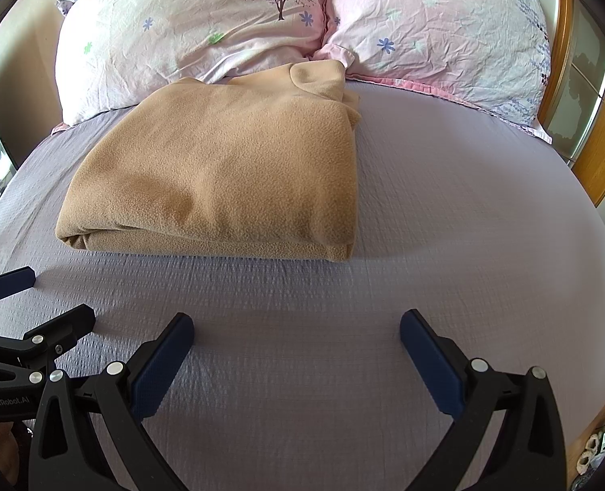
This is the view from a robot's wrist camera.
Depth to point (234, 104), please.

approx. 14.1 centimeters

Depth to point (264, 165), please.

approx. 9.8 centimeters

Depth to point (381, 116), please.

approx. 24.1 centimeters

